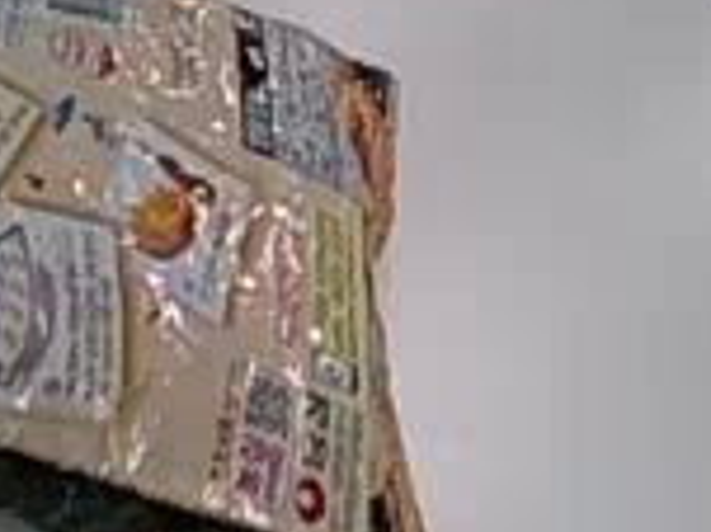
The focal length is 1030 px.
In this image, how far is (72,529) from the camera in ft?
0.60

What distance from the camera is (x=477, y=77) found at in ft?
1.36

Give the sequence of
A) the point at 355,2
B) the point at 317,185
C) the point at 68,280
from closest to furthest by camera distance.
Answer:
1. the point at 68,280
2. the point at 317,185
3. the point at 355,2

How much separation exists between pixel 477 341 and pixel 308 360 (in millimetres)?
125

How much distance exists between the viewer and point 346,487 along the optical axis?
196 mm

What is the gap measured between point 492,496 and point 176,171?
0.13 m

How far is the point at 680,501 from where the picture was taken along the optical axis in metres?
0.33

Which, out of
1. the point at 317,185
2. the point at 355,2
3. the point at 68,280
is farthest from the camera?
the point at 355,2

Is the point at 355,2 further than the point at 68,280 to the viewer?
Yes

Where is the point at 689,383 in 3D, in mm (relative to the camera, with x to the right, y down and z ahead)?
(110, 39, 365)

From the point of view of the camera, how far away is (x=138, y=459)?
17.0 centimetres

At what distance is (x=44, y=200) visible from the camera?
17.7 cm

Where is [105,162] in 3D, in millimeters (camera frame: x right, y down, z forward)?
(-48, -20, 192)

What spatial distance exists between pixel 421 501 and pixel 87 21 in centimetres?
14.6

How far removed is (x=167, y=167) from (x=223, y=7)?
66mm

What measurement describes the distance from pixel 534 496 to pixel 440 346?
1.91 inches

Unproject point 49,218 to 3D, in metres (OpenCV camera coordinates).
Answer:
(-0.054, -0.008, 0.176)

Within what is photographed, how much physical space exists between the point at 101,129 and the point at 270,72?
0.06 m

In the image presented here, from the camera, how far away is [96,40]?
215 mm

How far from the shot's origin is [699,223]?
1.434 ft

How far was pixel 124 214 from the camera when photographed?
188 mm
